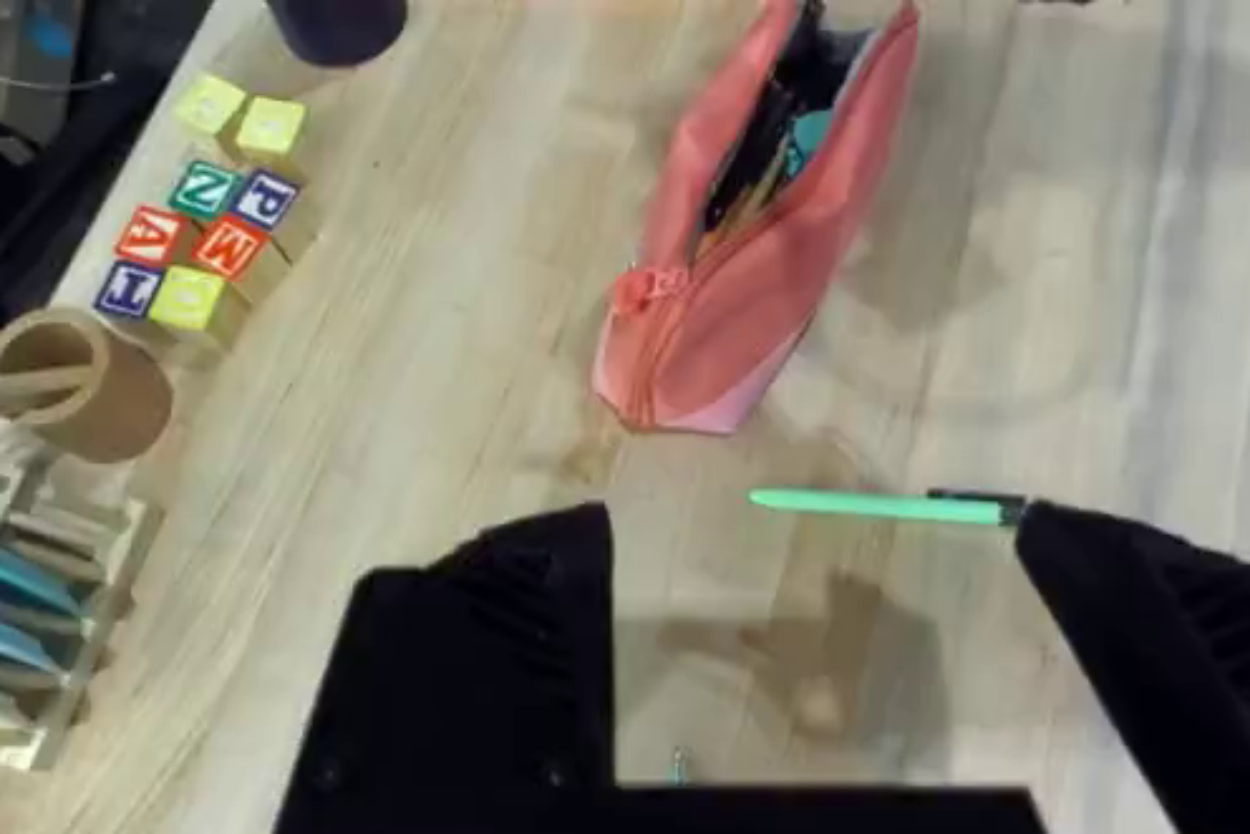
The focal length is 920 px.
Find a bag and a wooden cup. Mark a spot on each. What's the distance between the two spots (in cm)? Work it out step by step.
Bag: pixel (742, 303), depth ≈ 38.9 cm
Wooden cup: pixel (107, 417), depth ≈ 42.6 cm
Gap across the image ≈ 29.3 cm
Depth gap = 42.6 - 38.9 = 3.7 cm
Distance = √(gap across the image² + depth gap²) = √(29.3² + 3.7²) = 29.5 cm
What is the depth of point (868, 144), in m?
0.41
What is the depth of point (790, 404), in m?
0.45
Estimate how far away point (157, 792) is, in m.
0.41
